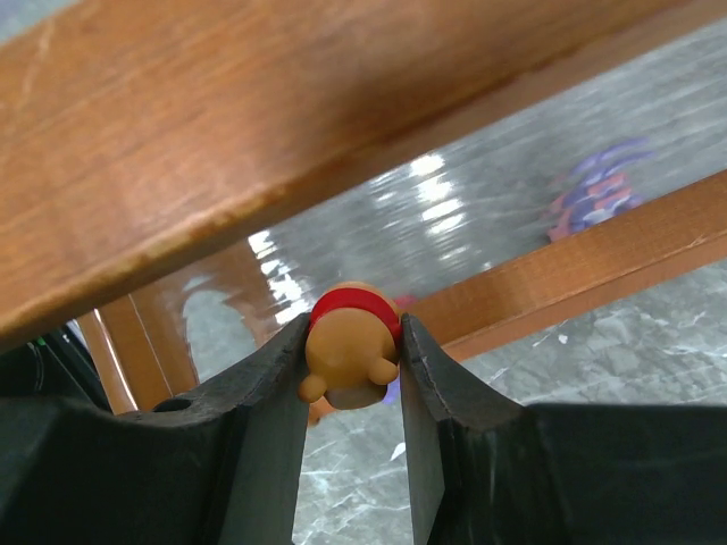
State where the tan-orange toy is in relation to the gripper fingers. The tan-orange toy is between the two black gripper fingers.
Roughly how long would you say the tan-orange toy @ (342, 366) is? ~38 mm
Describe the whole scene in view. A black gripper holds a small tan-orange toy with a red band, above a grey, marble-patterned surface. Brown wooden bars cross the view, with a shiny, see-through panel between them. A blurry purple and pink item shows near the right side.
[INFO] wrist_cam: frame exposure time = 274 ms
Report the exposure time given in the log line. 274 ms
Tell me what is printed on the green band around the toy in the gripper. The band is red, not green, and no print is visible on it.
